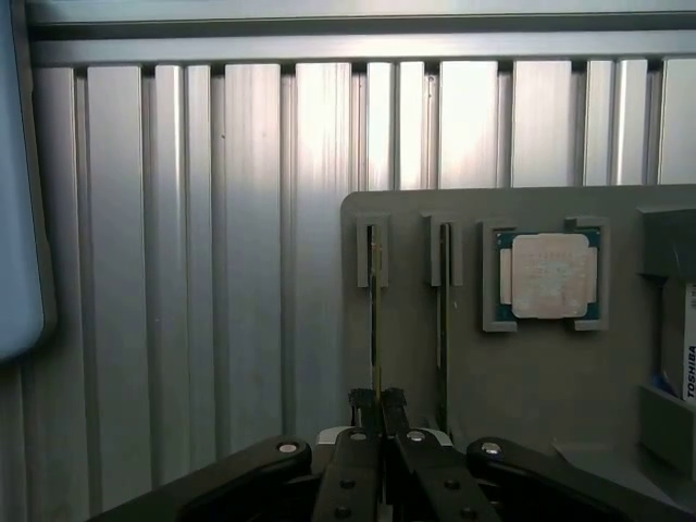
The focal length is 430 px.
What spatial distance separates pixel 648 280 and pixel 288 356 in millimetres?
202

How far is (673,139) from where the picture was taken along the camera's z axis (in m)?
0.231

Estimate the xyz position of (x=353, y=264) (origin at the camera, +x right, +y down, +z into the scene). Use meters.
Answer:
(0.004, -0.001, 0.239)

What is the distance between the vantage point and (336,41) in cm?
23.8

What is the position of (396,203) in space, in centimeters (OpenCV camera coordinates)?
(2.7, -3.4, 23.4)

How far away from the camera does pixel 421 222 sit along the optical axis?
233mm

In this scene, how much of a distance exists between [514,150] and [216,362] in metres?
0.208

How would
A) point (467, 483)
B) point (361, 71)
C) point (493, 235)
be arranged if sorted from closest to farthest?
1. point (467, 483)
2. point (493, 235)
3. point (361, 71)

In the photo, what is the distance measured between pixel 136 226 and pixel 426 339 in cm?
17.8

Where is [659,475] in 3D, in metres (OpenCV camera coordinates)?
(0.172, 0.115, 0.233)

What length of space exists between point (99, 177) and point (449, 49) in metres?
0.212

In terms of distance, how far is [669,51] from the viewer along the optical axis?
230 mm

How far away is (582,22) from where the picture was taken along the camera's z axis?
0.232 meters

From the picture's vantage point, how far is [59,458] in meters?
0.257

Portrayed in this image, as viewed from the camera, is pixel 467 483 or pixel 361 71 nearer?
pixel 467 483

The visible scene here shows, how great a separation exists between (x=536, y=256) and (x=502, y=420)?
0.304ft

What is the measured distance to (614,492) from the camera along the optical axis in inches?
3.20

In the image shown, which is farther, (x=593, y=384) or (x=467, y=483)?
(x=593, y=384)

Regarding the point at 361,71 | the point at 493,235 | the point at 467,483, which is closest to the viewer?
the point at 467,483

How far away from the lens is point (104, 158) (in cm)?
24.6

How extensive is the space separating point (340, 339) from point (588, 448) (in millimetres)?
149

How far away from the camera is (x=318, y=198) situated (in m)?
0.242
